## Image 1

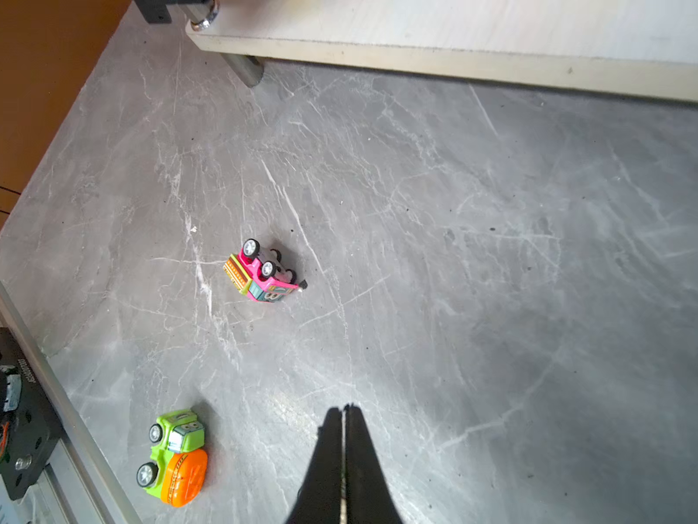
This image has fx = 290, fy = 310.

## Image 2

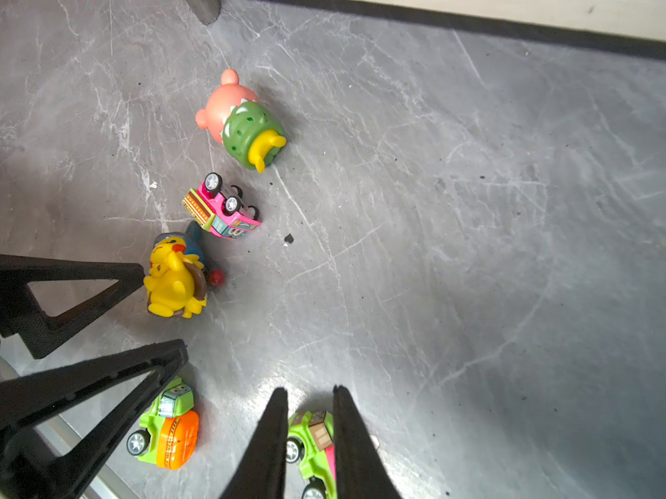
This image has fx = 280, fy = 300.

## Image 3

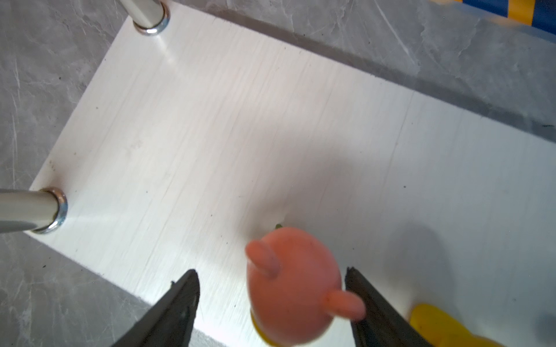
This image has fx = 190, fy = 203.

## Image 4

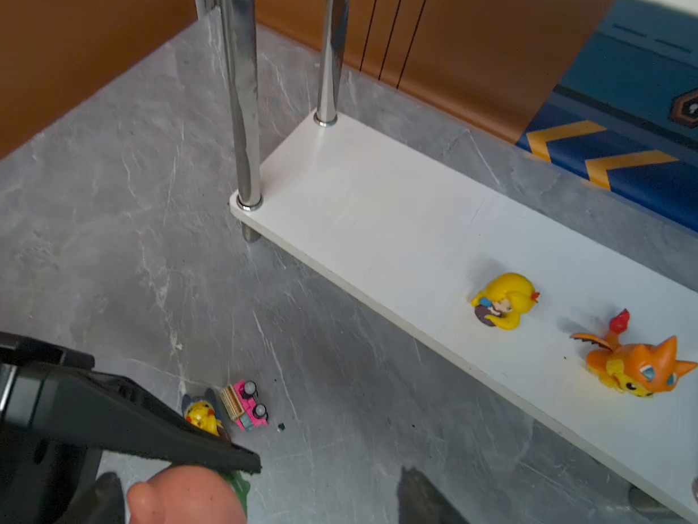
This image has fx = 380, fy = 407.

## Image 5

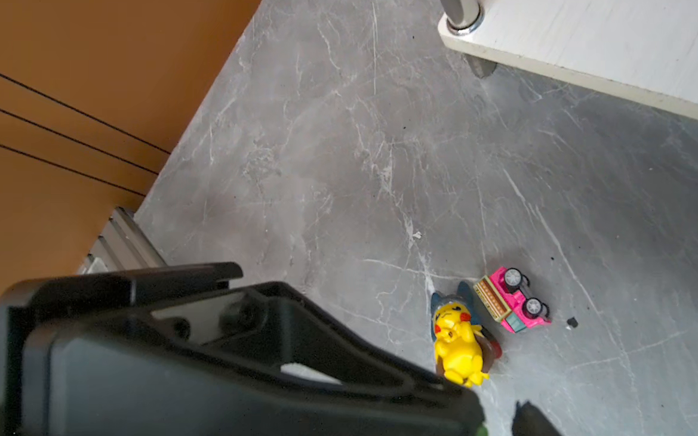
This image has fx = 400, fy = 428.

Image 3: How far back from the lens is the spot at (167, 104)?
Around 14.9 cm.
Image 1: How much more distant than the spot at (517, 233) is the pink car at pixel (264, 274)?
Looks like 2.7 cm.
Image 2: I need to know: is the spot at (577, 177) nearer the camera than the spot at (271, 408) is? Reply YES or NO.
NO
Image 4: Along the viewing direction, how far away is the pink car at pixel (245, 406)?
Estimated at 35.5 cm.
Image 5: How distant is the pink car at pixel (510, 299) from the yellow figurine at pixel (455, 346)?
5.0 cm
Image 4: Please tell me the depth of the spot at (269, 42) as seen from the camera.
The depth is 68.2 cm.
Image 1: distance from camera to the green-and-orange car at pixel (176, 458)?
Around 19.9 cm.
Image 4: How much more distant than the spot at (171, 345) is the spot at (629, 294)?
It's 6.0 cm farther away.
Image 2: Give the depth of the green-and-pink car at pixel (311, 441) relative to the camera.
15.7 cm or so.
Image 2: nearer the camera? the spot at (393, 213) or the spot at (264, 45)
The spot at (393, 213) is closest.
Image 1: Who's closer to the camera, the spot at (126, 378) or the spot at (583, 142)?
The spot at (583, 142), by the look of it.
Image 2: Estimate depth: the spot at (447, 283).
Approximately 18.0 cm.
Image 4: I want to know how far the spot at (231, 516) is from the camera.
11.8 cm or so.
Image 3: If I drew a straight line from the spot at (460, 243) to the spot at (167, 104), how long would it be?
I get 22.0 cm.
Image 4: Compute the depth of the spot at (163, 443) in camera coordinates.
It's about 12.1 cm away.
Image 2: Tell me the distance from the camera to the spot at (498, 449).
I'd estimate 16.4 cm.
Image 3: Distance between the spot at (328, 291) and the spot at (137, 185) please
Around 13.9 cm, point to point.
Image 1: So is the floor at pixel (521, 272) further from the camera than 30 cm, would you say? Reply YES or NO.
NO
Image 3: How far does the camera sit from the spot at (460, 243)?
I'd estimate 12.4 cm.
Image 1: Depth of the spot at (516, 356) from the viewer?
Approximately 16.2 cm.
